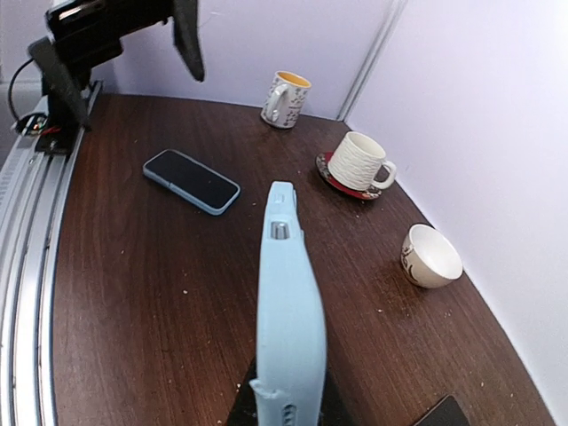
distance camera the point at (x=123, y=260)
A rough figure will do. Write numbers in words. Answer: thirty-two centimetres
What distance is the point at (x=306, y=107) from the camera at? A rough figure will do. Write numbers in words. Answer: eighty-nine centimetres
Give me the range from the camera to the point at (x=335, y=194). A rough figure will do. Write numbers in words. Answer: fifty-eight centimetres
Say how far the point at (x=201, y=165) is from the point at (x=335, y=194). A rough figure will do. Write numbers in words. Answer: twenty-six centimetres
